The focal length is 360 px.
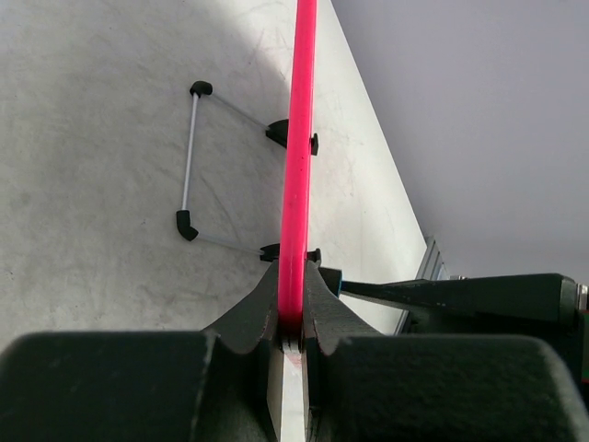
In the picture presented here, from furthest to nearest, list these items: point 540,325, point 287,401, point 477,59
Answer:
point 477,59
point 287,401
point 540,325

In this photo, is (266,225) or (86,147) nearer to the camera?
(86,147)

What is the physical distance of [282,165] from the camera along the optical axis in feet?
1.429

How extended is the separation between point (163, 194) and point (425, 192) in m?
0.646

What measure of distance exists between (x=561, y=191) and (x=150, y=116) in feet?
2.408

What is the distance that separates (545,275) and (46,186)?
0.283m

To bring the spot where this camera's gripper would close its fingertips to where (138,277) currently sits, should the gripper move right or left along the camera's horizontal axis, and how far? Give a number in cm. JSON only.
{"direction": "left", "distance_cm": 11.2}

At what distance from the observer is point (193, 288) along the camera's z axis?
0.966ft

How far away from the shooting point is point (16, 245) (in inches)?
8.13

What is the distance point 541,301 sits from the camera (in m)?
0.159

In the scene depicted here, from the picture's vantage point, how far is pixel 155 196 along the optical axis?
28.7cm

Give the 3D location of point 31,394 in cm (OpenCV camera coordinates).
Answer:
(-2.3, 1.4, 3.0)

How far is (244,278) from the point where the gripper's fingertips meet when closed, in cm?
20.1

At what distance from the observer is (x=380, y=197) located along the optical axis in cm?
66.2

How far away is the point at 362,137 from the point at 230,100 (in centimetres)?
33.0

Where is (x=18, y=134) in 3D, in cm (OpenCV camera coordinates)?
(-17.2, -5.7, 22.1)

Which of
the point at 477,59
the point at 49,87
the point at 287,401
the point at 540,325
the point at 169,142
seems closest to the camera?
the point at 540,325

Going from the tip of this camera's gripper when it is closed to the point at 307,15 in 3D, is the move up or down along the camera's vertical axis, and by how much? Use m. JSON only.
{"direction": "up", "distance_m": 0.089}

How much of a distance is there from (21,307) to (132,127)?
15.2 cm

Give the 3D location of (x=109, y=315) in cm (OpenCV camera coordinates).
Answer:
(-12.4, 5.9, 23.8)

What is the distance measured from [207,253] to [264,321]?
240 millimetres

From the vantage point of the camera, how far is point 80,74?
26.2 centimetres

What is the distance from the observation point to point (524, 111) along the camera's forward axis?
2.144 ft

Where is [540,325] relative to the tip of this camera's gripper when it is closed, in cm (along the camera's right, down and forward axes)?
(11.1, 2.7, 1.0)

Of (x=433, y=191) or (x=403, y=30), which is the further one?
(x=433, y=191)

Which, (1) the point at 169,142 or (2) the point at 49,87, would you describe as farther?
(1) the point at 169,142

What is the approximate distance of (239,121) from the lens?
0.390m
